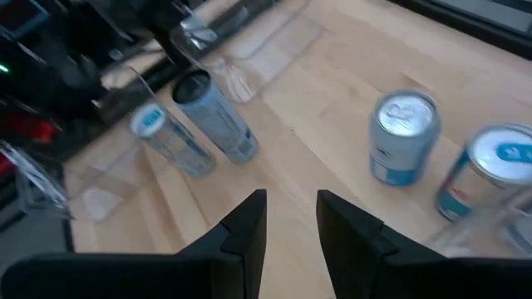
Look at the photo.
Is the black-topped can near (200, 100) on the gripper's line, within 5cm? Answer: no
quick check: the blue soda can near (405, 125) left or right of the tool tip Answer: The answer is right.
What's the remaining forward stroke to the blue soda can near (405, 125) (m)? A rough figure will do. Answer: 0.14m.
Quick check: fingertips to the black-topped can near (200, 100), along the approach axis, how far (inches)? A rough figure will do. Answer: Still 9in.
